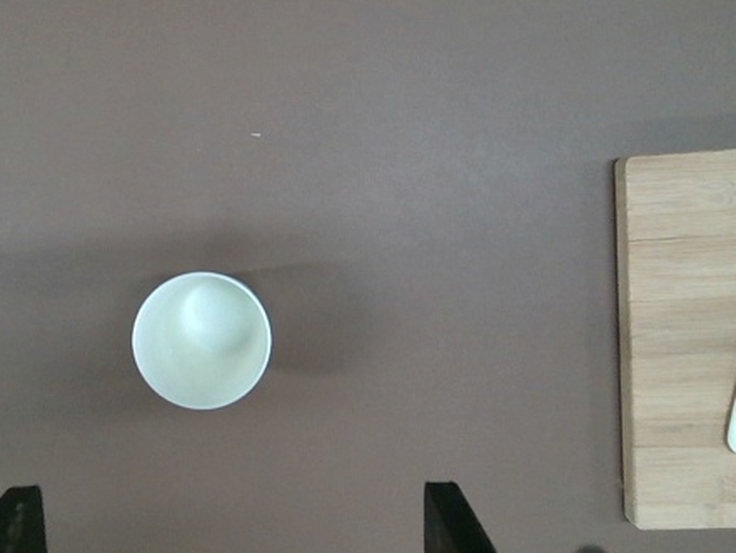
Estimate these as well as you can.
<question>How far back from the lens is the cup?</question>
<answer>About 43.6 cm</answer>
<question>Where's the cup relative to the claw, left or right?</question>
<answer>Left</answer>
